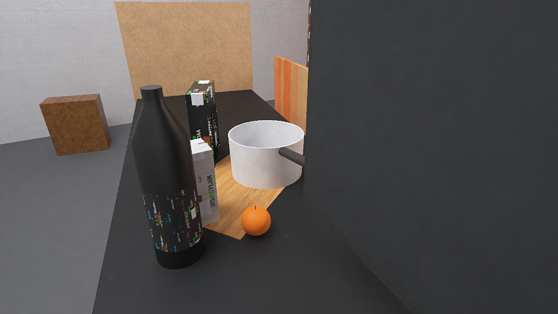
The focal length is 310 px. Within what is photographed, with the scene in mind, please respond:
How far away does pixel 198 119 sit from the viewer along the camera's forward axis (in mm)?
810

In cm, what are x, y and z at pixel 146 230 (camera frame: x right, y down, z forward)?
(-27.5, 15.2, 63.4)

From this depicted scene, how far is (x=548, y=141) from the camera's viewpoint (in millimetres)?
181

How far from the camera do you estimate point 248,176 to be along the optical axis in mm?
767

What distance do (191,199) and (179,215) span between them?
0.031 metres

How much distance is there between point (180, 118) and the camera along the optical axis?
4.187 ft

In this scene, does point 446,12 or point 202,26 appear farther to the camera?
point 202,26

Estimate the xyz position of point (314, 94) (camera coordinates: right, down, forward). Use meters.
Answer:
(0.048, -0.084, 0.410)

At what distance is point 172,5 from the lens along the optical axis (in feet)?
4.687

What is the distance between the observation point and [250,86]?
1.716 metres

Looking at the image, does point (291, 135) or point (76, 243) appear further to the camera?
point (76, 243)

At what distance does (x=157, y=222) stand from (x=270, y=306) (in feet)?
0.732

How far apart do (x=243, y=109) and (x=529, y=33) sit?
1252 mm

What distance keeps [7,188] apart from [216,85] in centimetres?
171.2

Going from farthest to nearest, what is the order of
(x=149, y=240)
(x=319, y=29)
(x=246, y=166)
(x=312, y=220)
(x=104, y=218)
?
(x=104, y=218) > (x=246, y=166) > (x=312, y=220) > (x=149, y=240) > (x=319, y=29)

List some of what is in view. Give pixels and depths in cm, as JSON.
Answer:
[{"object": "bottle", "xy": [167, 182], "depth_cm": 46.4}, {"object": "pot", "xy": [266, 160], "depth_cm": 73.5}, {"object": "box", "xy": [203, 114], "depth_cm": 80.5}]

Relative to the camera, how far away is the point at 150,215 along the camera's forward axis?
496 mm

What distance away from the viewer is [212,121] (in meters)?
0.848
